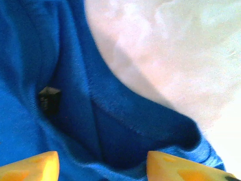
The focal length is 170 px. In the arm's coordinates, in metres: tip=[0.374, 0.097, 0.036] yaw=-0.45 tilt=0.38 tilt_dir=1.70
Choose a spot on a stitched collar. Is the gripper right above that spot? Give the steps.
Stitched collar: at (110, 115)
Where the gripper would land: (109, 143)
Gap right in the picture: about 0.001 m
Gap up in the picture: about 0.019 m
Picture right, in the arm's axes = (cos(yaw), sin(yaw)) = (cos(-0.45), sin(-0.45)) = (0.900, -0.435)
Picture up, in the arm's axes = (-sin(yaw), cos(yaw)) = (0.435, 0.900)
Move = gap right * picture right + gap up * picture up = 0.001 * (0.900, -0.435) + 0.019 * (0.435, 0.900) = (0.009, 0.017) m
Goal = tip + move = (0.374, 0.097) + (0.009, 0.017) = (0.383, 0.114) m
Distance to move = sqrt(0.009^2 + 0.017^2) = 0.019 m
Lined up (within 0.02 m)? 0.019 < 0.02, so yes
